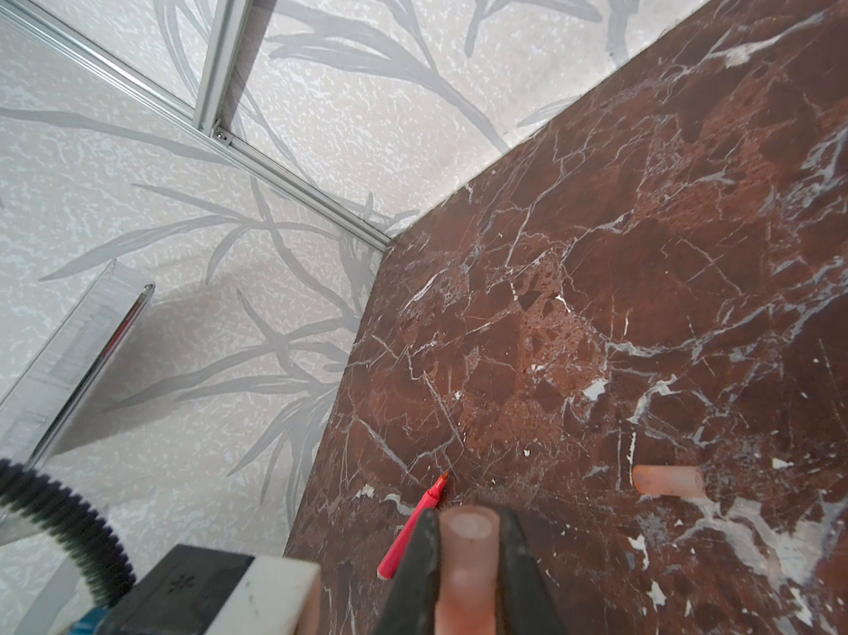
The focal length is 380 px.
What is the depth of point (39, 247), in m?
0.555
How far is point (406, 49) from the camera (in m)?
0.531
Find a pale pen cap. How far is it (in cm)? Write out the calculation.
Location: (466, 558)
Edges: (440, 574), (499, 576)
Apparent size = √((499 - 440)² + (576 - 574)²) = 59 px
Actual size ≈ 1.1 cm
Distance from the camera = focal length × actual size / apparent size = 380 × 1.1 / 59 = 7.1 cm
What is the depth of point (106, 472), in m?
0.549
